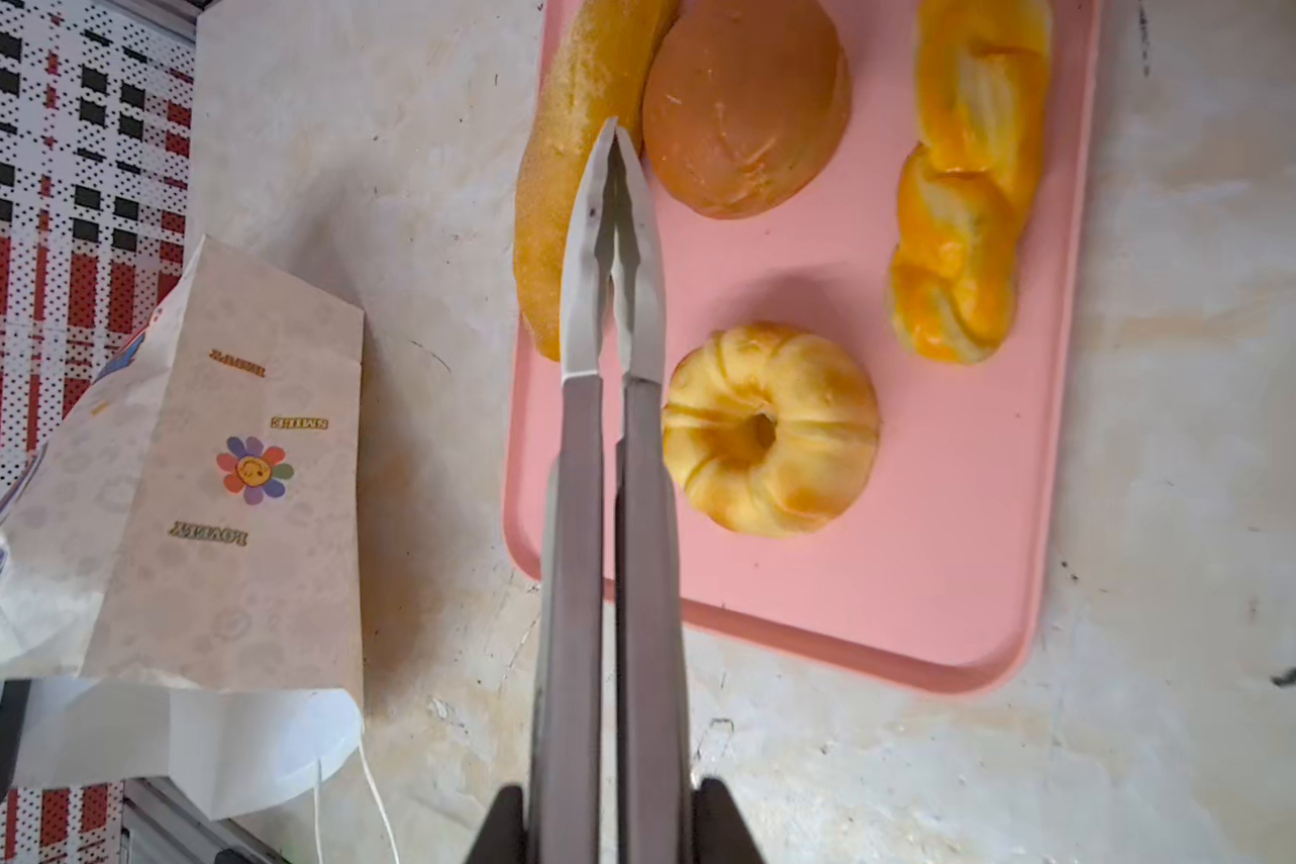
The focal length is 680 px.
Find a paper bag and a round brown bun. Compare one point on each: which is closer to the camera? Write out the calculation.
Paper bag: at (168, 577), depth ≈ 32.0 cm
Round brown bun: at (746, 97), depth ≈ 27.9 cm
Compare the depths: 27.9 < 32.0
Answer: round brown bun
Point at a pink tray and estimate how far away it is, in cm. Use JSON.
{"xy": [902, 594], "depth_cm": 28.1}
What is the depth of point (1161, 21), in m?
0.240
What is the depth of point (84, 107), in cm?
67.1
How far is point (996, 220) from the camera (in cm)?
24.2
